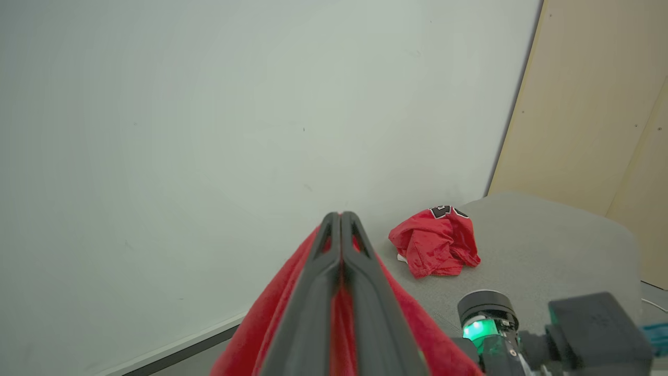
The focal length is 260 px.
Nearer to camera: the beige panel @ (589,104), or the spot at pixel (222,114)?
the spot at pixel (222,114)
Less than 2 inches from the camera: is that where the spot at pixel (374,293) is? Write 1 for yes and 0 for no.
0
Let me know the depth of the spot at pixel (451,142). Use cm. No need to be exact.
115 centimetres
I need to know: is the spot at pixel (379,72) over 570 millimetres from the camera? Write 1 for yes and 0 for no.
1
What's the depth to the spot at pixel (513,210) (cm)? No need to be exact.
81 centimetres
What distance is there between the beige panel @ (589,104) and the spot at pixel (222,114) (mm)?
1445 millimetres
